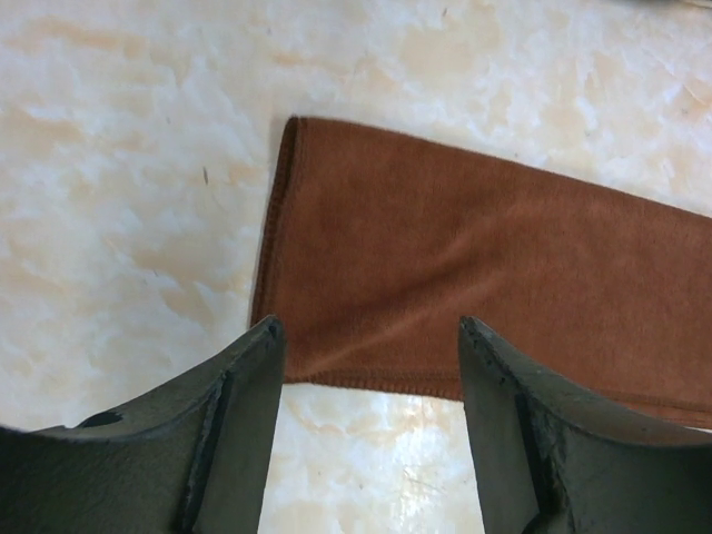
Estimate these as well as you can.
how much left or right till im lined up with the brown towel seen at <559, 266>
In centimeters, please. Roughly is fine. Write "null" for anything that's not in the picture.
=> right: 12 cm
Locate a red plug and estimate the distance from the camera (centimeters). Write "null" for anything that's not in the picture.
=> null
